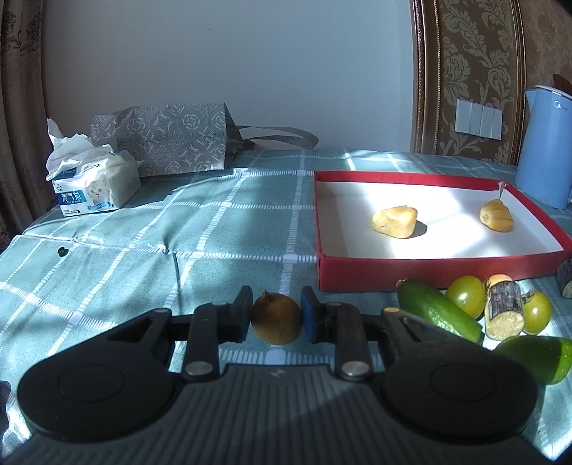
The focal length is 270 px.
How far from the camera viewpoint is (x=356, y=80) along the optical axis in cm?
59.7

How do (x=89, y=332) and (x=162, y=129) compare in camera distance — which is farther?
(x=162, y=129)

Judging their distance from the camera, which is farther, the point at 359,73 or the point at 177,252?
the point at 359,73

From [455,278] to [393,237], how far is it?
8.6 cm

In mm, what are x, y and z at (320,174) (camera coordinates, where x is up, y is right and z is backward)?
(69, 56, -340)

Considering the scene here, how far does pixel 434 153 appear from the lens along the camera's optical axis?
59.0 centimetres

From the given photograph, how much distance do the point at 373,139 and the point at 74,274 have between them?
2.348ft

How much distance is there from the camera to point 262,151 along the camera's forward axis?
56.0cm

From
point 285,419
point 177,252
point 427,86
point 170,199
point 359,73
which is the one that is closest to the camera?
point 285,419

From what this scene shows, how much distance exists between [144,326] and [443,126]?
0.73 meters

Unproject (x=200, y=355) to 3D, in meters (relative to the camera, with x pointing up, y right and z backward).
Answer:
(-0.036, -0.022, -0.066)

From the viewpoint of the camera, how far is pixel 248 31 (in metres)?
0.56

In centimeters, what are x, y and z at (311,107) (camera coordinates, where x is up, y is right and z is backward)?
(31.5, 8.8, -64.8)

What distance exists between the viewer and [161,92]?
2.164ft

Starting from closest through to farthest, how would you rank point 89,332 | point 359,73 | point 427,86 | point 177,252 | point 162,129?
1. point 89,332
2. point 177,252
3. point 162,129
4. point 427,86
5. point 359,73

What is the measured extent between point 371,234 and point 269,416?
240mm

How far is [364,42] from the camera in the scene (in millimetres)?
540

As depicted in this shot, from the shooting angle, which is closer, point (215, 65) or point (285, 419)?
point (285, 419)

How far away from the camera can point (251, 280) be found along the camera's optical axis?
21.7 centimetres

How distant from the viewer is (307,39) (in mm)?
558

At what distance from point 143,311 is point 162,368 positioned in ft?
0.51

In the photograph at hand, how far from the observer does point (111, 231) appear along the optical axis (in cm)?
29.5

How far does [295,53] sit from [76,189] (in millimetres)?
586
